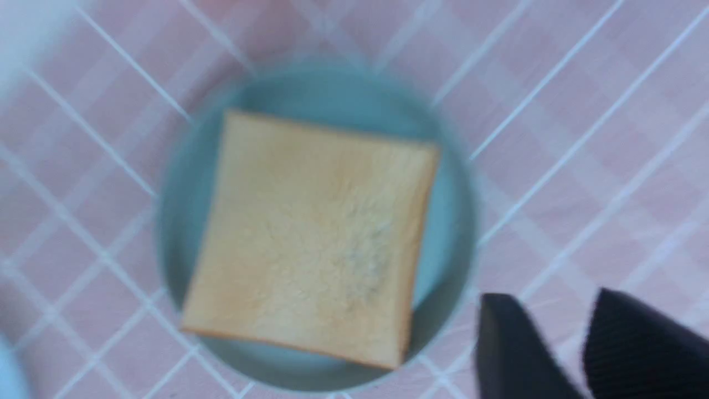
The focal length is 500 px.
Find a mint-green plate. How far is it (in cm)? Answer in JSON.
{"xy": [338, 96], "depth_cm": 33.4}
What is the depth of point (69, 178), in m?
0.357
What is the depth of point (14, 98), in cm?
33.4
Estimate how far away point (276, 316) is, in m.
0.287
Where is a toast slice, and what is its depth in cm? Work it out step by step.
Pixel: (301, 286)
Endpoints: (292, 347), (328, 130)
Span in the image = √((328 - 292)² + (347 - 130)²) = 220 px
True span ≈ 12.9 cm
Distance = focal length × true span / span in the image = 500 × 12.9 / 220 = 29.3 cm
